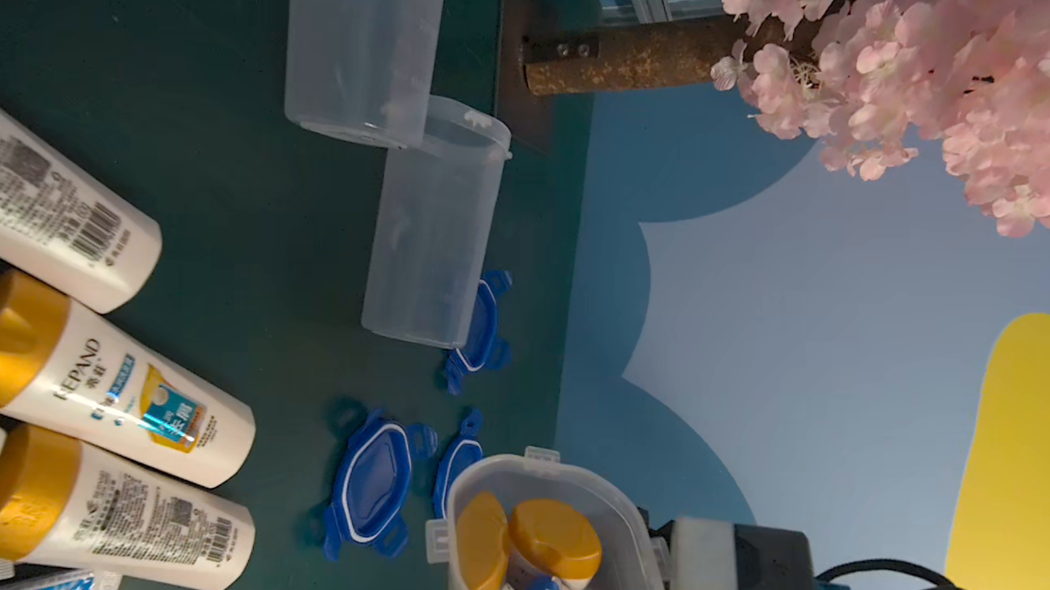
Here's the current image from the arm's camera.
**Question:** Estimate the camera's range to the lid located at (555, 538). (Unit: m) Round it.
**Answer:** roughly 0.22 meters

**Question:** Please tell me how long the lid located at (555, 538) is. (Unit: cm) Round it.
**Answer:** roughly 4 centimeters

